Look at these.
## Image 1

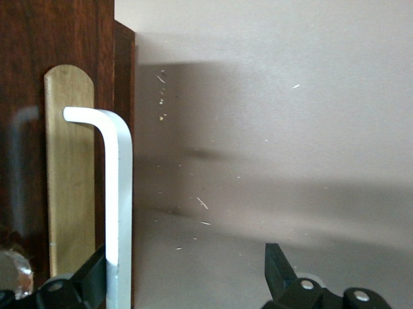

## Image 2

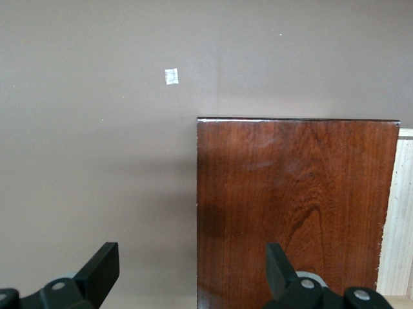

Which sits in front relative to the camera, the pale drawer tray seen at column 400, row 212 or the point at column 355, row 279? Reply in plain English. The point at column 355, row 279.
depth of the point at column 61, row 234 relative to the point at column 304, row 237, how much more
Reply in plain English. The point at column 61, row 234 is farther by 21.6 cm.
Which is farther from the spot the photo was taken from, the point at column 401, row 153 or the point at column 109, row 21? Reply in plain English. The point at column 109, row 21.
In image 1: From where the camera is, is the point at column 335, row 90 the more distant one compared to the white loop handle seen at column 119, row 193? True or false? True
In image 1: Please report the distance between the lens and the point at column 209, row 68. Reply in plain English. 25.2 cm or so.
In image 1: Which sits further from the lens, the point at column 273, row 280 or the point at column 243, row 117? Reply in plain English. It would be the point at column 243, row 117.
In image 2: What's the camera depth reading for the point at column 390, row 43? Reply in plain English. It's 49.5 cm away.
